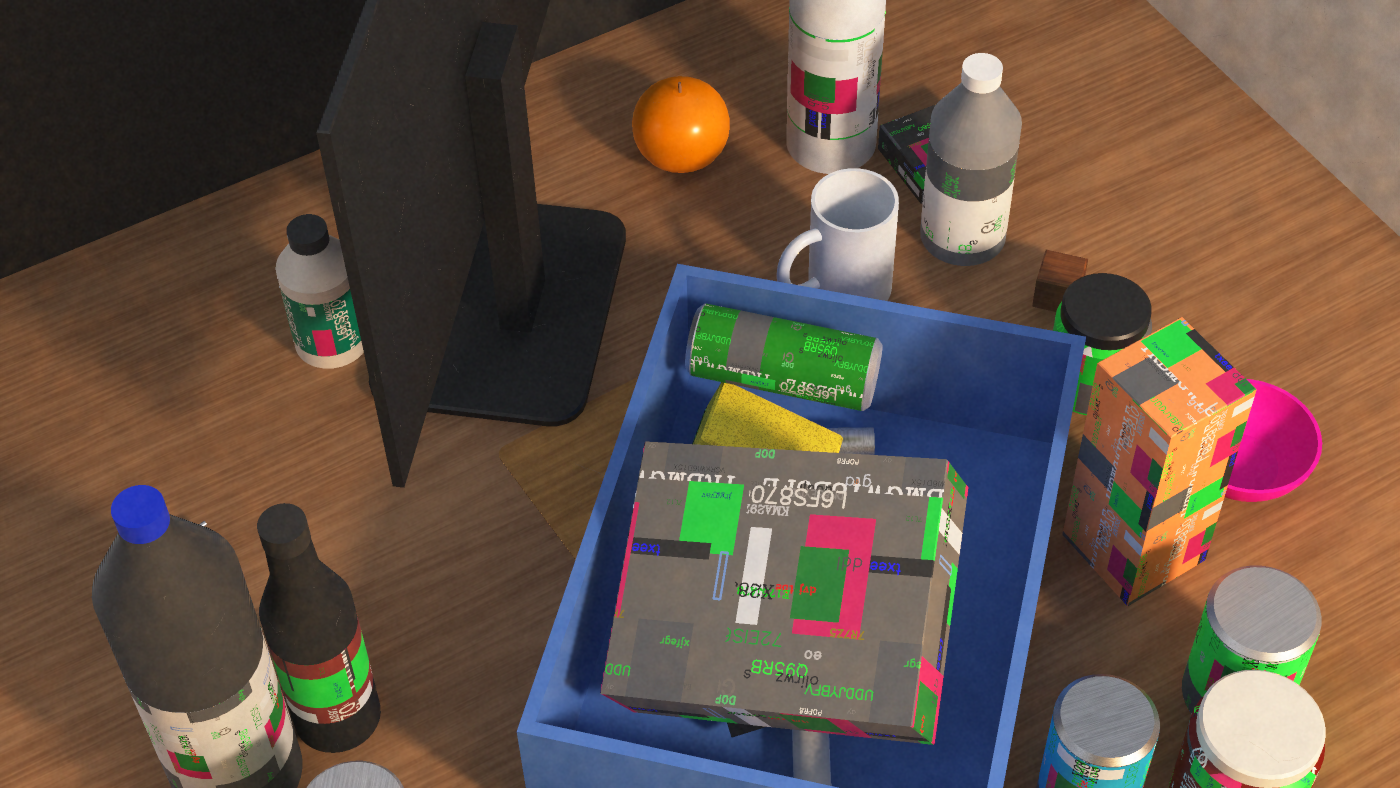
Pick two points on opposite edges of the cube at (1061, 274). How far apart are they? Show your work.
Actual span ~ 4.5 cm
Edges: (1053, 310), (1066, 254)
Span in pixels = sqrt((1066 - 1053)**2 + (310 - 254)**2) = 57 px
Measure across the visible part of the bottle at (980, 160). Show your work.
Actual span ~ 6.8 cm
Edges: (927, 153), (1015, 165)
Span in pixels = sqrt((1015 - 927)**2 + (165 - 153)**2) = 89 px
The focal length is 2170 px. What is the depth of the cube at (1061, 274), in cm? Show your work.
Depth = focal length * actual span / span in pixels = 2170 * 4.5 / 57 = 171.3 cm
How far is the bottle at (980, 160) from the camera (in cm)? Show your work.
Depth = focal length * actual span / span in pixels = 2170 * 6.8 / 89 = 165.8 cm
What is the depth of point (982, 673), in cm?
151.0
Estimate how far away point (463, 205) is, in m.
1.535
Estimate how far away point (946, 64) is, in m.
1.893
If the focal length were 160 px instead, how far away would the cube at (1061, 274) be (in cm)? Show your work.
Depth = focal length * actual span / span in pixels = 160 * 4.5 / 57 = 12.6 cm
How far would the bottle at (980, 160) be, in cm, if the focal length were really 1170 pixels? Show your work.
Depth = focal length * actual span / span in pixels = 1170 * 6.8 / 89 = 89.4 cm
